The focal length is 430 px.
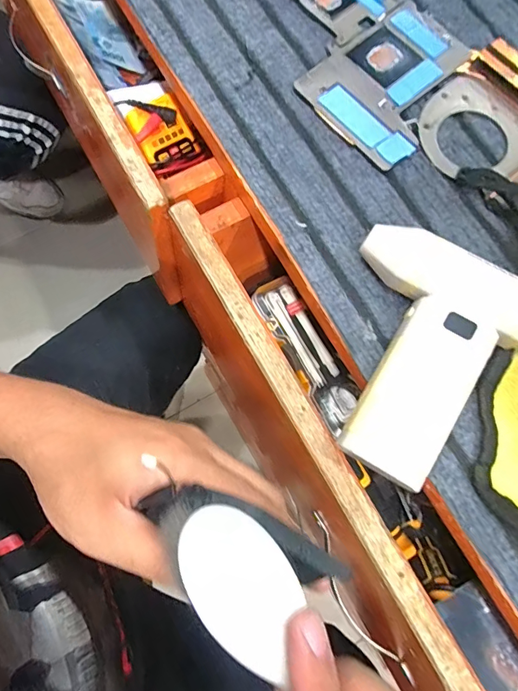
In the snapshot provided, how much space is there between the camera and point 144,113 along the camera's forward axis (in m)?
0.393

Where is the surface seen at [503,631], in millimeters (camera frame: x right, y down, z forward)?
(169, 204, 331)

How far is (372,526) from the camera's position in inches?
10.23

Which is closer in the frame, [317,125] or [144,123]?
[317,125]

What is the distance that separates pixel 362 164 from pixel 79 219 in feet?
3.201

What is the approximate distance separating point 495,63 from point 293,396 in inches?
11.27

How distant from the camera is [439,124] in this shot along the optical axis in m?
0.328

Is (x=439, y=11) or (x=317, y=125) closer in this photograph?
(x=317, y=125)

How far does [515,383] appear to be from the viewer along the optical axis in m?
0.278

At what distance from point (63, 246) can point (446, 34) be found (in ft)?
3.232

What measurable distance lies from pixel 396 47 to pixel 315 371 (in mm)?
254

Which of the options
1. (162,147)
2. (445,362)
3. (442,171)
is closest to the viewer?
(445,362)

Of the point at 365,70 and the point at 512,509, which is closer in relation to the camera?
the point at 512,509

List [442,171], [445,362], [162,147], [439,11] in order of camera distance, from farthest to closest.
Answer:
[162,147]
[439,11]
[442,171]
[445,362]

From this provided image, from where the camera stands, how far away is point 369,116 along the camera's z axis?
0.319 metres

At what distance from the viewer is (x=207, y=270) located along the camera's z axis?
288mm

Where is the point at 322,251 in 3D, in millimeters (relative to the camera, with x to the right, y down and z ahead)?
(39, -63, 295)

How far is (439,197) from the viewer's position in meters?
0.316

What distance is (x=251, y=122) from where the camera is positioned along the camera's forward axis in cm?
31.4

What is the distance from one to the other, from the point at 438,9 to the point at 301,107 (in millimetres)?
143

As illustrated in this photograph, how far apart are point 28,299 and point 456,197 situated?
3.444ft

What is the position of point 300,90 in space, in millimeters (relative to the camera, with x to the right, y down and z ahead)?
(26, -187, 321)

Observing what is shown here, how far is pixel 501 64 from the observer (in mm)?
337
